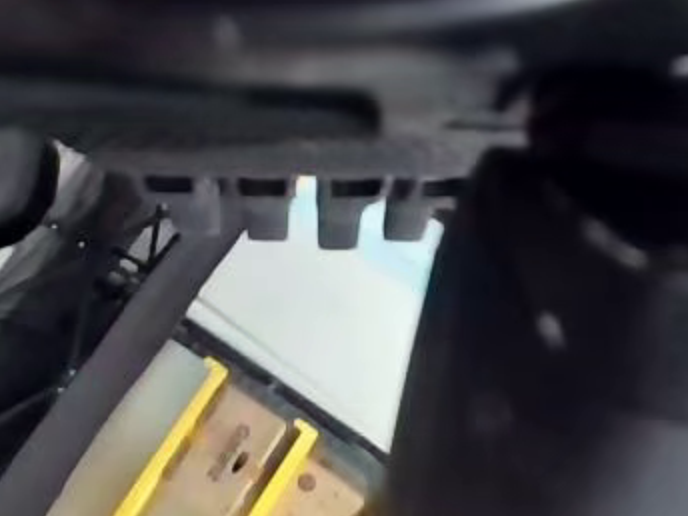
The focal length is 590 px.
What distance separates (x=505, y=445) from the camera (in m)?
0.052

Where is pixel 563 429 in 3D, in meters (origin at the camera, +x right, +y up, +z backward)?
(0.018, -0.014, -0.049)

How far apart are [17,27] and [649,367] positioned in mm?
56

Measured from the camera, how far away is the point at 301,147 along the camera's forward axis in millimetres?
69

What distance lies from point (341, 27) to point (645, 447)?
4.0 cm

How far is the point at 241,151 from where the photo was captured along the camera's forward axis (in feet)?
0.230

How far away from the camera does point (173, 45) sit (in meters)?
0.048

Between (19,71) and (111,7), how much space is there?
12 millimetres

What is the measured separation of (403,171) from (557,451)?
39 mm

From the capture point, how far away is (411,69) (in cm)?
5.2

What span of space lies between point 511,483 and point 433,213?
5.8cm

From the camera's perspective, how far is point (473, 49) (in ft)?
0.163

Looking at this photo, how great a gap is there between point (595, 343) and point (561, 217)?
1.0 cm

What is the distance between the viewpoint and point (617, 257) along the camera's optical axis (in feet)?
0.154

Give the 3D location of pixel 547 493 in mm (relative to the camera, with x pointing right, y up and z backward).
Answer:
(17, -20, -50)

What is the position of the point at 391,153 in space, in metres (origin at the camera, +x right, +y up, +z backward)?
(0.005, 0.012, -0.069)

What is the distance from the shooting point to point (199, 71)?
5.1 centimetres

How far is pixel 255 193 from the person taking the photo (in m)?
0.103
